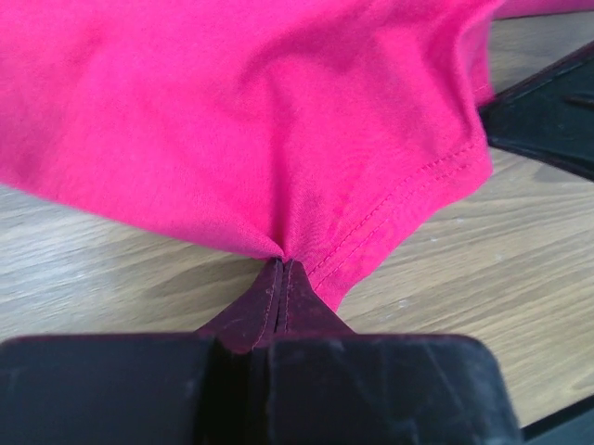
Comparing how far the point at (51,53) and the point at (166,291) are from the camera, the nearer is the point at (51,53).
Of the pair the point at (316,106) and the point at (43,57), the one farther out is the point at (316,106).
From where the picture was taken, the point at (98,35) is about 11 cm away.
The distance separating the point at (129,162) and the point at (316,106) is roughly 7 cm.
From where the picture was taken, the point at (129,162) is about 12 cm away.
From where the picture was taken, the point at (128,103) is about 12 cm away.
